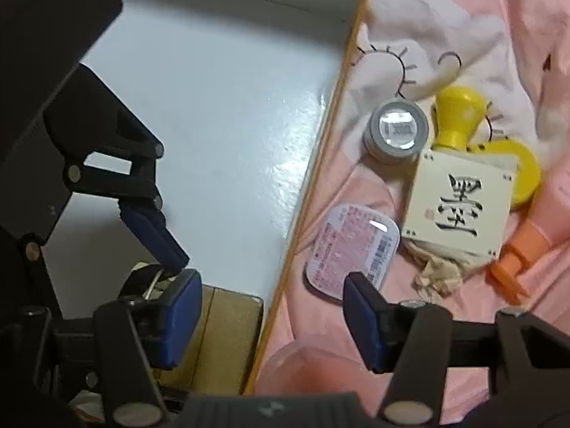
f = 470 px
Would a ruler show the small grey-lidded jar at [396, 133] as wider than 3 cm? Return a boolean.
True
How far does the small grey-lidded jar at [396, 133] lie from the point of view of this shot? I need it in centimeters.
About 29.6 cm
